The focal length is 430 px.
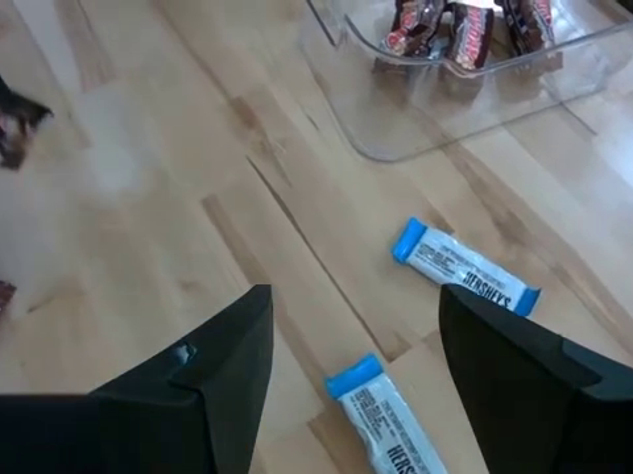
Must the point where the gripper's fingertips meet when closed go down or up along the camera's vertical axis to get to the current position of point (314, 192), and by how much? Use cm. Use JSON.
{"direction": "up", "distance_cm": 4.8}

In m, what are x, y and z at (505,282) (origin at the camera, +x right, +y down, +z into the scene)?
(0.115, 0.028, 0.258)

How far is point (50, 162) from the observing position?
301 mm

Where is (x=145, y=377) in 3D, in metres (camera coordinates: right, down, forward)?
(-0.025, 0.020, 0.062)

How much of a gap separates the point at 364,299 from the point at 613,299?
0.159m

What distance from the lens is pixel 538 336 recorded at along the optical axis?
75 millimetres

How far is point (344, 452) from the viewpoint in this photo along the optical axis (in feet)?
0.760

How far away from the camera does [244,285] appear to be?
268 mm

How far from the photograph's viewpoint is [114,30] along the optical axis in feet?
1.154

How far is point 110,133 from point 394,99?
211 millimetres

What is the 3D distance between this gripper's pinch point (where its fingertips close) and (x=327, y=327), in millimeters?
154

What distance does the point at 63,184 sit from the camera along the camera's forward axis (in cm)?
29.4

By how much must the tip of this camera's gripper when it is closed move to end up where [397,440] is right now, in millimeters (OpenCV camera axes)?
(29, 88, 114)

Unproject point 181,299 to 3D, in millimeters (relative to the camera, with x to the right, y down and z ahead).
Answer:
(-82, 38, 264)

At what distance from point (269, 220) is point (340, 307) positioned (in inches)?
2.92

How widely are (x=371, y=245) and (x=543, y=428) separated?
21.5 cm

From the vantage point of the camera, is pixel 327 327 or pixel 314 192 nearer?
pixel 327 327

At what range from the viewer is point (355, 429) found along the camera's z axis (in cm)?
23.1

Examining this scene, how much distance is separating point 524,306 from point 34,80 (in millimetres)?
383

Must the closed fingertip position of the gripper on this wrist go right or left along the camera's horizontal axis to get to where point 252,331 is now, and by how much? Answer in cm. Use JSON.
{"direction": "left", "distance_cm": 2.5}

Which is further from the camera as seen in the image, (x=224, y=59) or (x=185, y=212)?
(x=224, y=59)

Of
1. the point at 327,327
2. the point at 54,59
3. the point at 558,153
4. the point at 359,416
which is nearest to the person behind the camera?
the point at 359,416

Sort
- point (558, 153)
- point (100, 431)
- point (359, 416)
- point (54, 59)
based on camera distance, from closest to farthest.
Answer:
point (100, 431) < point (359, 416) < point (558, 153) < point (54, 59)

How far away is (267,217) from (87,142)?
0.469 ft

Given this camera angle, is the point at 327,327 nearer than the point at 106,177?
Yes

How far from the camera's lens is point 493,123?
319 millimetres

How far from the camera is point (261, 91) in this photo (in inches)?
12.91
